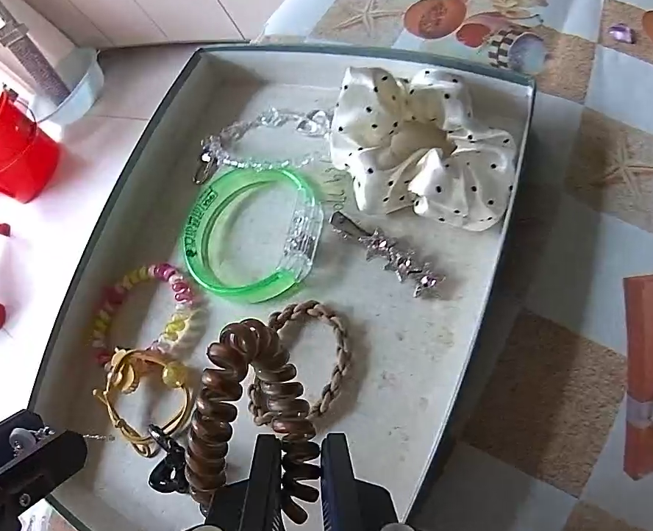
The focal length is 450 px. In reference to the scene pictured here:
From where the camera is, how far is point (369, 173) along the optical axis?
204mm

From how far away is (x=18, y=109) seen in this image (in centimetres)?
114.0

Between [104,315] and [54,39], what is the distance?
5.207ft

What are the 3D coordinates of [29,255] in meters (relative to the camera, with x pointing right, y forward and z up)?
(-0.918, 1.195, 0.064)

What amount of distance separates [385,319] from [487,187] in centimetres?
7.9

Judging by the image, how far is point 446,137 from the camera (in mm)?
217

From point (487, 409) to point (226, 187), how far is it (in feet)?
0.59

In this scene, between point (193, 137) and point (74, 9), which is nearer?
point (193, 137)

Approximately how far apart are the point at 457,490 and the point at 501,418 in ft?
0.12

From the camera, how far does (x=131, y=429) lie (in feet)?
0.70

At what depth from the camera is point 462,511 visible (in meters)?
0.17

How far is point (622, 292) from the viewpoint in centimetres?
18.3

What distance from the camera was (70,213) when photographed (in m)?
1.19

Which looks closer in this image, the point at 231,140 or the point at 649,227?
the point at 649,227

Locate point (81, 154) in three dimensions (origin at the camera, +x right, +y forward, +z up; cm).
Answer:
(-76.9, 127.6, 38.2)

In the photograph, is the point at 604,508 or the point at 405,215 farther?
the point at 405,215

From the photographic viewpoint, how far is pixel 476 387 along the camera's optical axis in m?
0.19

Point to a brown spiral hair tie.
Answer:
(231, 394)
